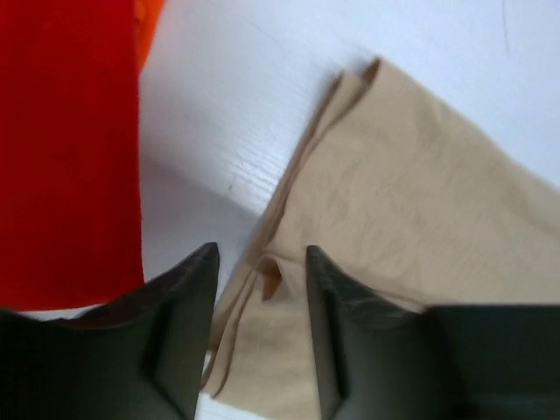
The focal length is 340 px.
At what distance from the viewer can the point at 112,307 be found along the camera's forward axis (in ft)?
0.265

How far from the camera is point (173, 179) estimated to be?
186 millimetres

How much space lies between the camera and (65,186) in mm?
126

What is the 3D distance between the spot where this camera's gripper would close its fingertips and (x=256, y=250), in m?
0.050

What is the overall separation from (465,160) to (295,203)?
0.115 m

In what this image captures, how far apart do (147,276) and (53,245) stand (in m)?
0.066

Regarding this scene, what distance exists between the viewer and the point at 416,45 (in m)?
0.201

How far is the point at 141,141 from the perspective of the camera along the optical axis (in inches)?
7.10

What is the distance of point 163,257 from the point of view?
190mm

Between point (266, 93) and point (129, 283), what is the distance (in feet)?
0.392

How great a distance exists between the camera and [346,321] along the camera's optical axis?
0.069m

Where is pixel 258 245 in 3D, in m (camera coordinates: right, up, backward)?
(-0.009, -0.019, -0.199)

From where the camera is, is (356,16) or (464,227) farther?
(464,227)

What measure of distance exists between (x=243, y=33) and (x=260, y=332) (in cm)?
17.0

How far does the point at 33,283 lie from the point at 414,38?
0.229 metres

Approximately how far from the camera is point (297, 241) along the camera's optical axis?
203 mm

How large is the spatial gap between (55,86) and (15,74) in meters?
0.013

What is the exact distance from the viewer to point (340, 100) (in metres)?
0.197

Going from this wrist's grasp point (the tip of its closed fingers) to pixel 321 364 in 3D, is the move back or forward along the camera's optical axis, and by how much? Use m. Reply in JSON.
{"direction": "back", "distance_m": 0.045}

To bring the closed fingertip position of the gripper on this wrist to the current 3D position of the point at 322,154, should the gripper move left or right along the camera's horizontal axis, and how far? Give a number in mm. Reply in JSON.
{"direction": "right", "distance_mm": 34}

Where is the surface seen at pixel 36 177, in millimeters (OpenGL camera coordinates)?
(-86, 13, -124)

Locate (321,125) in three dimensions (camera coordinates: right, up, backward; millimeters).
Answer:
(28, 50, -197)

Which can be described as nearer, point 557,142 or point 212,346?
point 212,346

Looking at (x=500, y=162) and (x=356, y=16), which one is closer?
(x=356, y=16)

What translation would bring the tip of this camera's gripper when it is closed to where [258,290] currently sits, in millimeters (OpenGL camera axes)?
(-3, -28, -53)
